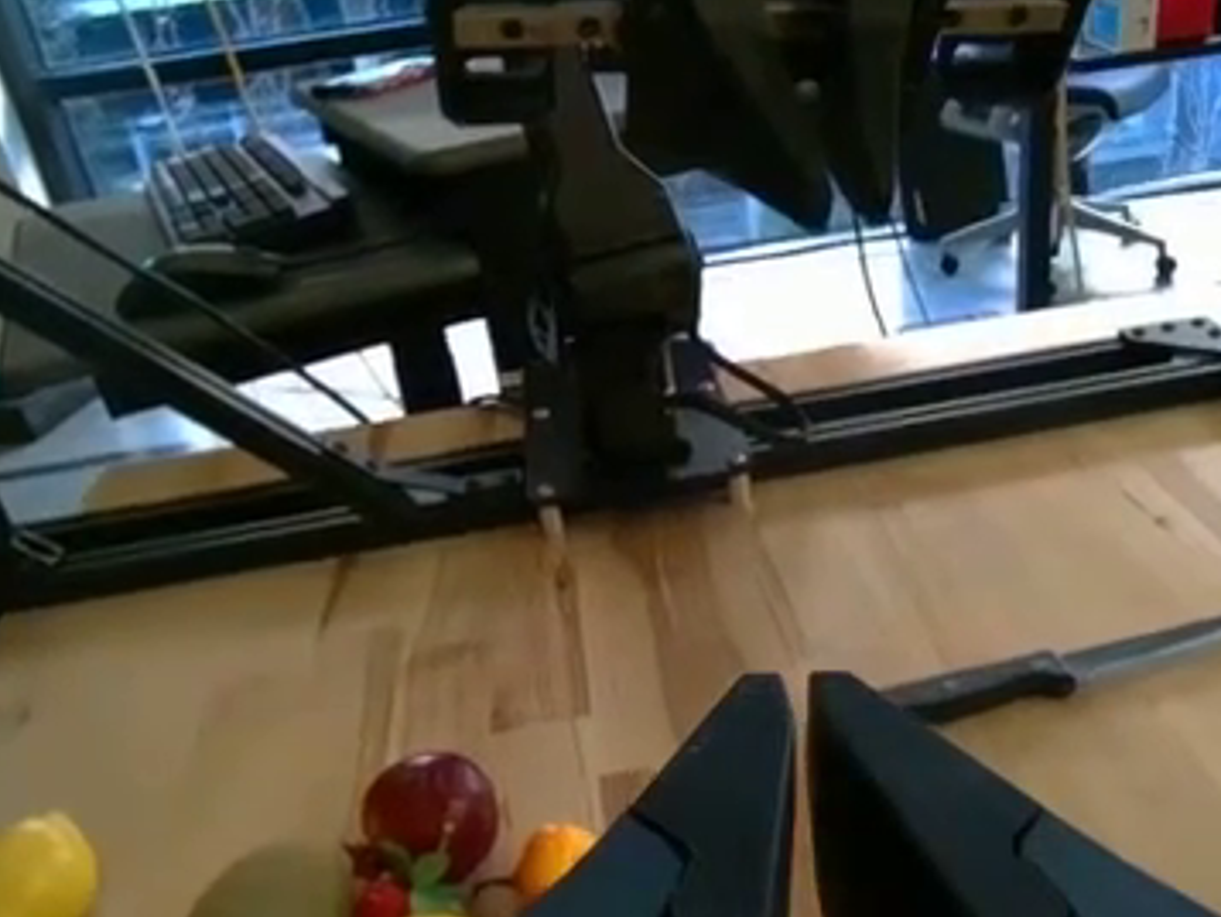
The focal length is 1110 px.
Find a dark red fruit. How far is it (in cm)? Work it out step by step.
Position in the image: (429, 795)
Edge pixels: (376, 778), (495, 838)
Size in pixels = sqrt((495 - 376)^2 + (838 - 778)^2) = 133 px
Physical size ≈ 4.7 cm
Distance = focal length * physical size / size in pixels = 1110 * 4.7 / 133 = 39.2 cm
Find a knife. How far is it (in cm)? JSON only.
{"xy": [1044, 675], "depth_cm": 44.6}
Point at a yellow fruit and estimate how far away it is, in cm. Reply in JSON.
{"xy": [25, 881], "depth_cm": 37.7}
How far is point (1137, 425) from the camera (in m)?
0.643
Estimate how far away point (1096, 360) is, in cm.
69.6
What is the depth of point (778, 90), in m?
0.261
